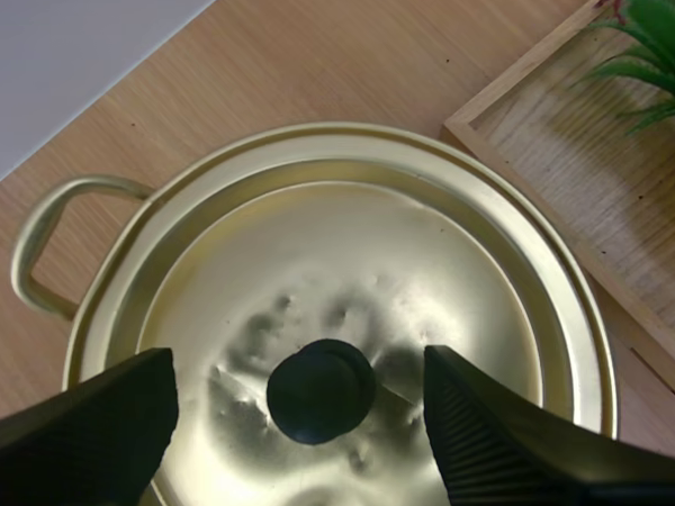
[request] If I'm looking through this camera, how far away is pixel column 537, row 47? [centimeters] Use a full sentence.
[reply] From the viewpoint of this photo, pixel column 537, row 47 is 19 cm away.
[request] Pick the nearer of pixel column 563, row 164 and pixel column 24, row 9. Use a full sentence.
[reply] In this photo, of pixel column 563, row 164 and pixel column 24, row 9, the one closer to the camera is pixel column 563, row 164.
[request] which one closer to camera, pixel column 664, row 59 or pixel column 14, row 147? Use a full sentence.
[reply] Of pixel column 664, row 59 and pixel column 14, row 147, the lower depth value goes to pixel column 664, row 59.
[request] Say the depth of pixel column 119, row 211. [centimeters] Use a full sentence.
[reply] The camera sees pixel column 119, row 211 at a depth of 23 cm.
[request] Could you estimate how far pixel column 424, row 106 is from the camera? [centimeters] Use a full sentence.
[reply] The camera is separated from pixel column 424, row 106 by 22 cm.
